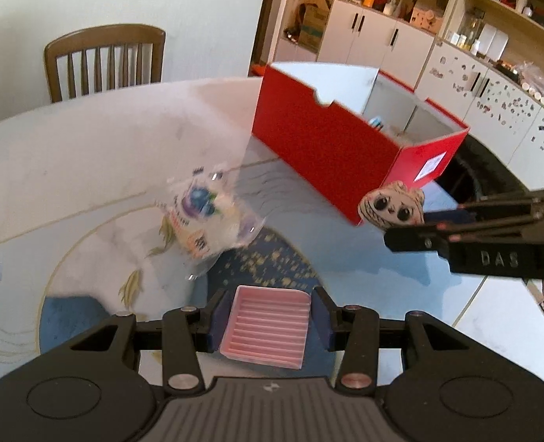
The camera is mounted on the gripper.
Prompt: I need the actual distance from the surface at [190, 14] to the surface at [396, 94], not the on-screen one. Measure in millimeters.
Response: 923 mm

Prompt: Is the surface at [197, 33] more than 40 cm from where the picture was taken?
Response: Yes

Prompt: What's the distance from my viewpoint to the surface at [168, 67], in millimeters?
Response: 1058 mm

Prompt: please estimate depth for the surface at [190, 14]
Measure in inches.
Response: 36.5 in

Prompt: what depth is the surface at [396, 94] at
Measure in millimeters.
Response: 484 mm

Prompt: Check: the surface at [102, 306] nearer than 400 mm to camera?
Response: Yes

